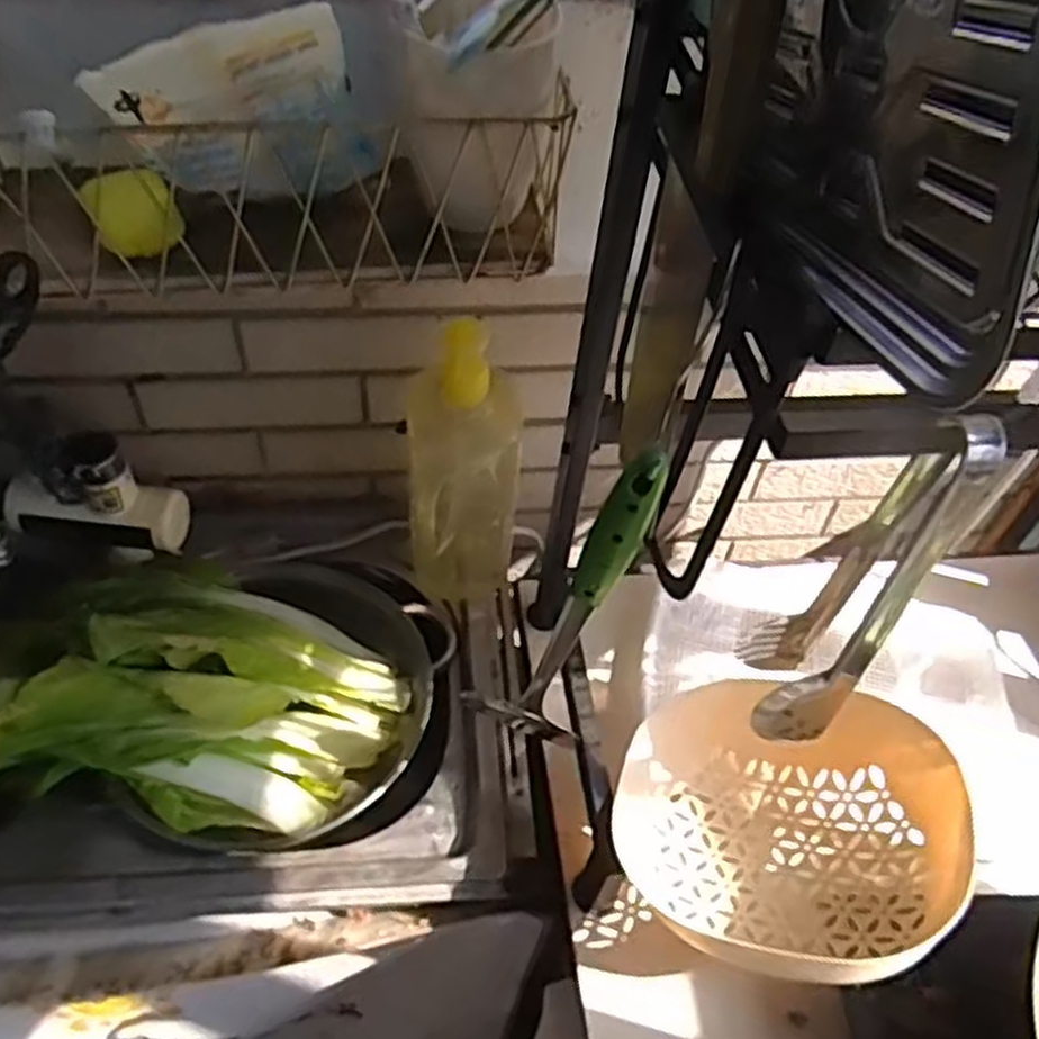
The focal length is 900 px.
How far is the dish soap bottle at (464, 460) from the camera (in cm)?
75.0
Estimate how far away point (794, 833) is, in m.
0.575
